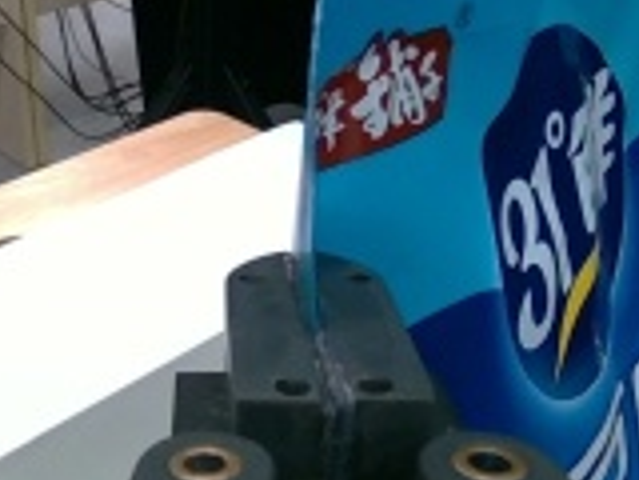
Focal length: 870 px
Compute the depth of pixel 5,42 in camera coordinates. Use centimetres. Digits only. 160.3
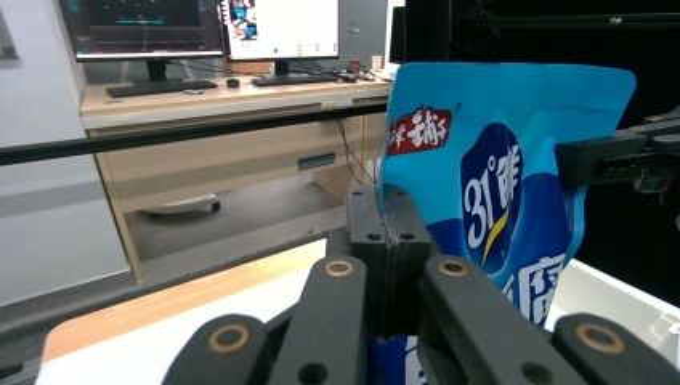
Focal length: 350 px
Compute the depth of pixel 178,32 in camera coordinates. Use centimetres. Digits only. 156.0
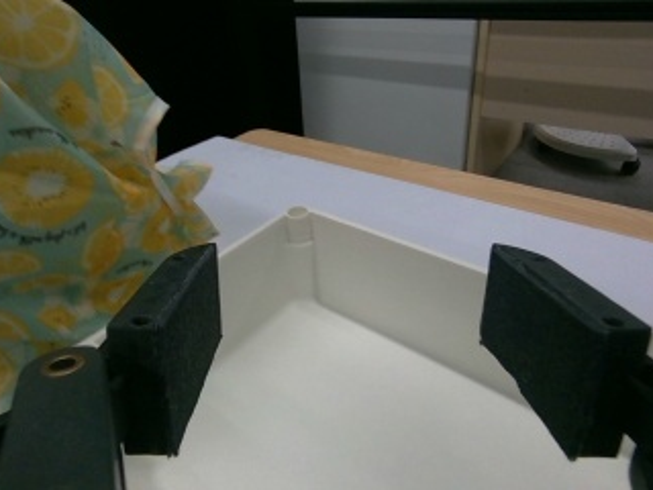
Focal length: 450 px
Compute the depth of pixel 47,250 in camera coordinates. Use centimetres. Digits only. 24.2
